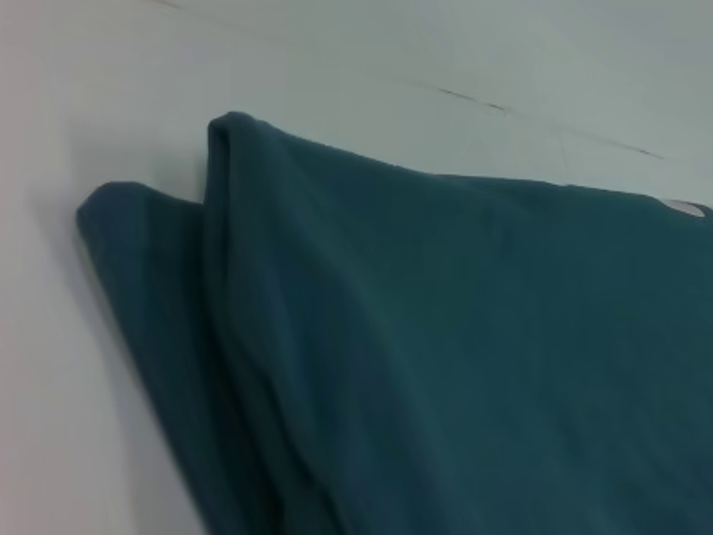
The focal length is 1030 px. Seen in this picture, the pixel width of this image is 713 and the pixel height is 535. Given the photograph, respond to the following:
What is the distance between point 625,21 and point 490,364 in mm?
475

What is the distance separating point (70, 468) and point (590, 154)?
0.353 meters

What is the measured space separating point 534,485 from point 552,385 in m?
0.048

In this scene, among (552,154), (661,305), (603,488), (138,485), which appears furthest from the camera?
(552,154)

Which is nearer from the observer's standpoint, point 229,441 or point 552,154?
point 229,441

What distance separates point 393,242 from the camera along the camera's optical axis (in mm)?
347

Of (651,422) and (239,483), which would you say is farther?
(651,422)

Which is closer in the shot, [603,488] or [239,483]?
[239,483]

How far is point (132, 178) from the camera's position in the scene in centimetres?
31.0

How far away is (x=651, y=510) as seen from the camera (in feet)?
1.078

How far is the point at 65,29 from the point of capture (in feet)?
1.132

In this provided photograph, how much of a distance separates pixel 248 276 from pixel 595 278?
0.589 ft

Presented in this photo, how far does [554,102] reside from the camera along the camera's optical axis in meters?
0.540

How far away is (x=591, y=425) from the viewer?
13.49 inches

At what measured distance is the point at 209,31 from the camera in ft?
1.300

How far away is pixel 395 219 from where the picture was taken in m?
0.357

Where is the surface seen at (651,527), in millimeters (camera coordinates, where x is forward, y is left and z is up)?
(322, -92, -81)

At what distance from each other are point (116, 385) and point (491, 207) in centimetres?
18.4

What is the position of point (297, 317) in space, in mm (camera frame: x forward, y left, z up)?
(271, 16, -13)

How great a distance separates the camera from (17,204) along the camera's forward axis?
0.912ft

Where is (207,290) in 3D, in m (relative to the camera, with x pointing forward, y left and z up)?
(0.281, 0.040, -0.006)

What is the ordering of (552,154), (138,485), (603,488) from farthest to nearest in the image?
(552,154) > (603,488) > (138,485)

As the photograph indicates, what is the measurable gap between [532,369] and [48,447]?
0.170 metres
